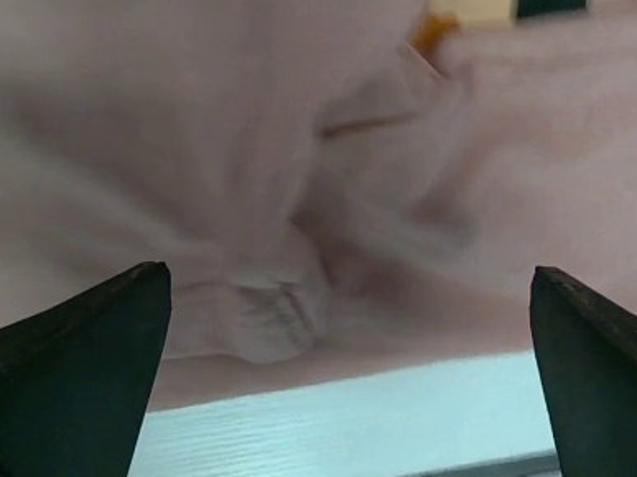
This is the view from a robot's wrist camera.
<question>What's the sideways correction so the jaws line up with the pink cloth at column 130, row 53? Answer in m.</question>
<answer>Left: 0.050 metres.</answer>
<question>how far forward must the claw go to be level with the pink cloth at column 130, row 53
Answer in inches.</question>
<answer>1.6 inches.</answer>
